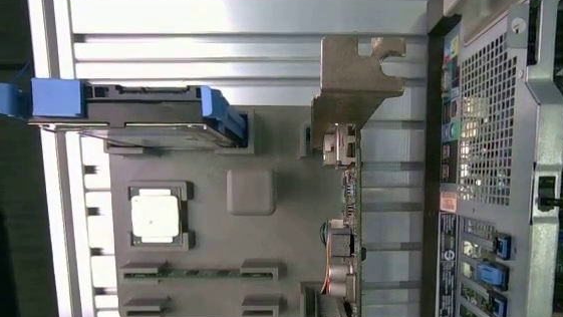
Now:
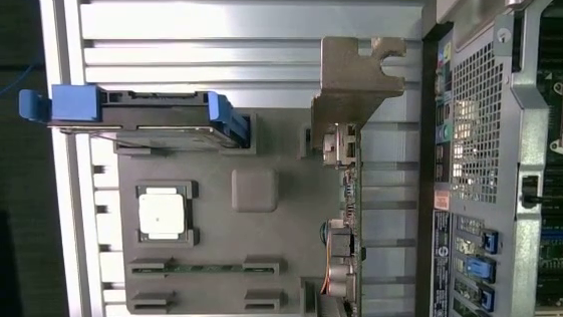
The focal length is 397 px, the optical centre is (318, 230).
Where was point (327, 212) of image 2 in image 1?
[327, 213]
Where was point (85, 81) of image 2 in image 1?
[75, 77]
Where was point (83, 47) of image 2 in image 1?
[74, 42]
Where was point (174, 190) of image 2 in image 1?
[168, 191]
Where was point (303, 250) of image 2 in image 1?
[303, 254]
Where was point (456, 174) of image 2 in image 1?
[463, 174]
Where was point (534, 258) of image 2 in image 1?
[551, 264]
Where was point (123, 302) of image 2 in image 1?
[116, 308]
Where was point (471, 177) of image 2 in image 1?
[480, 177]
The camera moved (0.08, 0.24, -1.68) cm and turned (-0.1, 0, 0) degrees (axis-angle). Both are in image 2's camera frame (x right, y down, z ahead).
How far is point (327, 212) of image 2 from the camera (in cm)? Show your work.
Same point in image 1: (327, 213)
Lens distortion: small
With the camera's turn undone = (327, 213) rotated by (0.1, 0, 0) degrees = (327, 212)
Shift in x = 327 − 327 = 0 px, too small to triangulate
Depth ≈ 40.3 cm
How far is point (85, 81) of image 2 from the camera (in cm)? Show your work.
Same point in image 1: (75, 77)
Lens distortion: small
With the camera's turn undone = (75, 77) rotated by (0.1, 0, 0) degrees = (75, 76)
Shift in x = 75 − 85 = -10 px
Pixels from centre = 75 − 318 = -243 px
Depth = (focal length × move right − pixels from centre × move ahead) ÷ shift = (397 × 0.08 − (-243) × (-1.68)) ÷ (-10) = (31.76 − 408.24) ÷ (-10) = -376.48 ÷ (-10) = 37.6 cm
